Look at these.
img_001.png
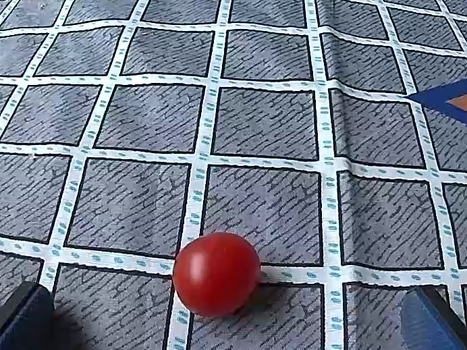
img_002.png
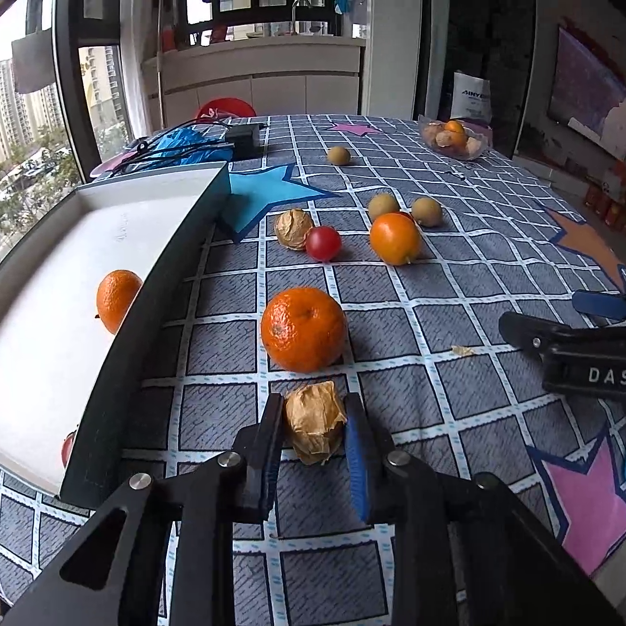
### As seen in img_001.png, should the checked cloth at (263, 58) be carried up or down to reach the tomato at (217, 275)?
Down.

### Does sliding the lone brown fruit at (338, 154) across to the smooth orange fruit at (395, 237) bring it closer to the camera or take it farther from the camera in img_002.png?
Closer.

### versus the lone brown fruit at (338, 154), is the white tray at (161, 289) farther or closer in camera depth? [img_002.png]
Closer.

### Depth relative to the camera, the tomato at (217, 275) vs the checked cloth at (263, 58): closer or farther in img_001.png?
Closer.

